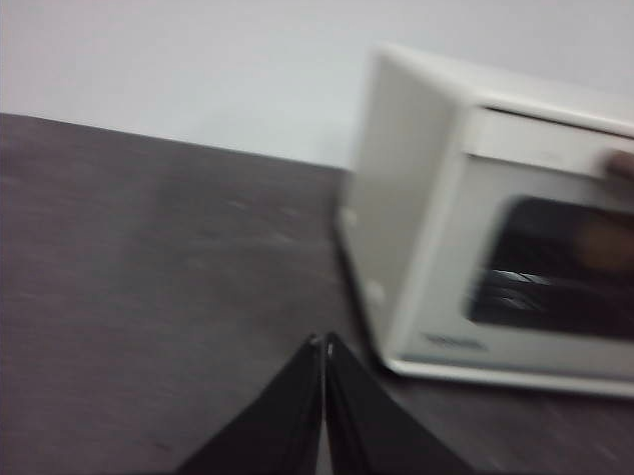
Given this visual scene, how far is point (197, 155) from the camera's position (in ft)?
2.190

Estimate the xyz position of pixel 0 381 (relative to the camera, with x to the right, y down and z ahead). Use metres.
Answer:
(-0.182, 0.083, 0.264)

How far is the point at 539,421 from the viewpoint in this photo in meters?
0.323

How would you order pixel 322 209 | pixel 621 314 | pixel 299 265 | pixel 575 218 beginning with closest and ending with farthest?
1. pixel 575 218
2. pixel 621 314
3. pixel 299 265
4. pixel 322 209

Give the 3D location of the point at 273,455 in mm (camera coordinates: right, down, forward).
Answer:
(-7, 33, 69)

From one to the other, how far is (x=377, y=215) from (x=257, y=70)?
0.386m

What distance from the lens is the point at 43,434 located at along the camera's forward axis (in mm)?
241

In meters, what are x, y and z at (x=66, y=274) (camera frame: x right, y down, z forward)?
(-0.197, 0.029, 0.364)

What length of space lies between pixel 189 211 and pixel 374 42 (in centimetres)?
35.7

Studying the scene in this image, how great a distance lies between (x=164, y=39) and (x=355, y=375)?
625mm

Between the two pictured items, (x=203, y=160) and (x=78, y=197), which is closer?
(x=78, y=197)

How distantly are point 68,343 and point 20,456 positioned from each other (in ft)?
0.278

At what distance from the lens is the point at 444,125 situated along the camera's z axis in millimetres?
243

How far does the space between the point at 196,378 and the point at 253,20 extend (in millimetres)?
494

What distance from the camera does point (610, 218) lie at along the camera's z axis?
0.840 ft

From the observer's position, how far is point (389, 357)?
0.295m

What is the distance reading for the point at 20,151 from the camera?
1.812 ft

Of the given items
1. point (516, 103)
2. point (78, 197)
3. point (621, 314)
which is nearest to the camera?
point (516, 103)

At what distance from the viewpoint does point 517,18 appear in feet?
2.047

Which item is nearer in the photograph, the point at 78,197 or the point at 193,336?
the point at 193,336

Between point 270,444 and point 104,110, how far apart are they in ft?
2.209

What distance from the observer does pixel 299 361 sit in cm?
10.2
